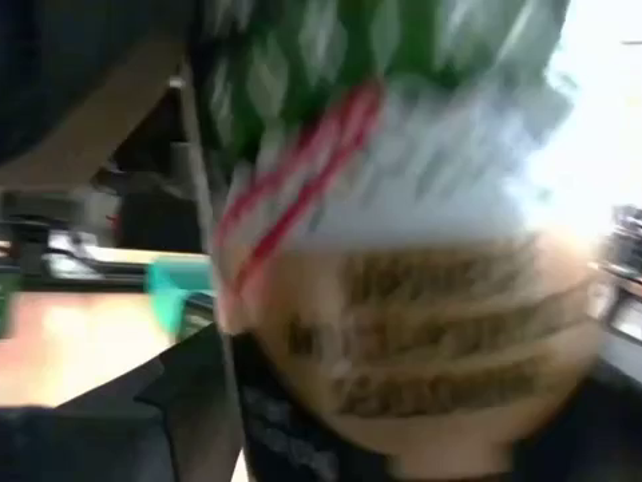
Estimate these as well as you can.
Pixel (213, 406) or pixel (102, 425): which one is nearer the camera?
pixel (102, 425)
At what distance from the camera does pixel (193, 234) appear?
142.8cm
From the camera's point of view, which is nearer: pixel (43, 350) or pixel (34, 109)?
pixel (34, 109)
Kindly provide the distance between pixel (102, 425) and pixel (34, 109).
5.2cm
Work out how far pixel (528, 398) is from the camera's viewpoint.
5.9cm
